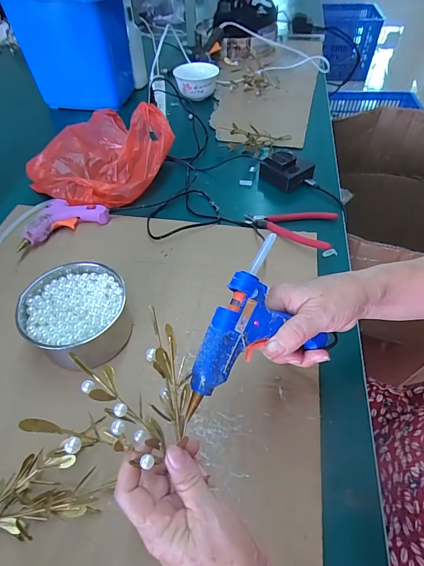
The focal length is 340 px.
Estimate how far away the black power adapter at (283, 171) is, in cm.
62.8
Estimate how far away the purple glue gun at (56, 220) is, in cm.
55.6
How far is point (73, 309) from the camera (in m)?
0.383
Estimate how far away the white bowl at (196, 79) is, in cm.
89.2
